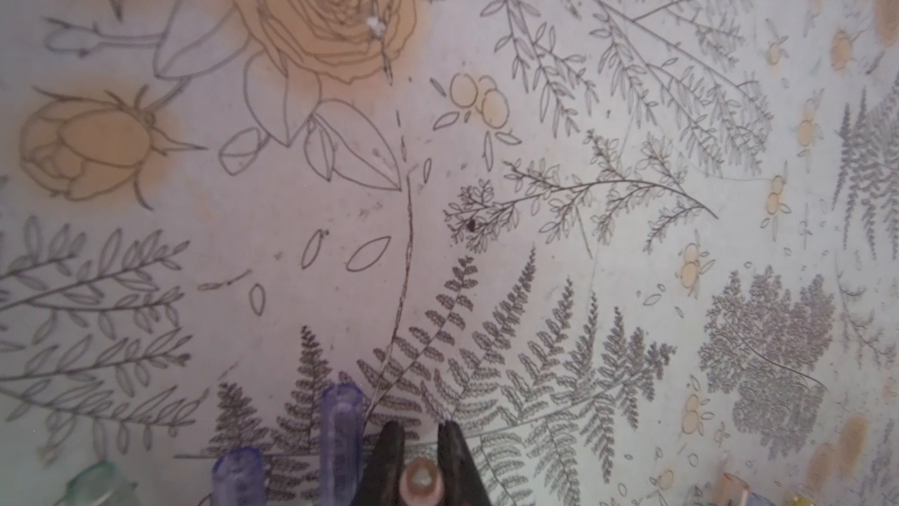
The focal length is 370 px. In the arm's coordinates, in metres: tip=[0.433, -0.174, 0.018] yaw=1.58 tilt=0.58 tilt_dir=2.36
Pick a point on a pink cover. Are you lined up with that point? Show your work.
Pink cover: pixel (420, 480)
Where the gripper would land: (417, 424)
Error right in the picture: about -0.010 m
Error up in the picture: about 0.005 m (measured parallel to the ground, though from here the point appears below the landing spot)
Picture right, in the arm's axes = (cos(yaw), sin(yaw)) = (cos(1.58), sin(1.58)) = (-0.009, 1.000)
Picture up, in the arm's axes = (-sin(yaw), cos(yaw)) = (-1.000, -0.009)
Move = error right * picture right + error up * picture up = -0.010 * (-0.009, 1.000) + 0.005 * (-1.000, -0.009) = (-0.005, -0.010) m
New position = tip + move = (0.433, -0.174) + (-0.005, -0.010) = (0.428, -0.184) m
Distance to move = sqrt((-0.005)^2 + (-0.010)^2) = 0.011 m
Lined up (within 0.02 m)? 0.011 < 0.02, so yes
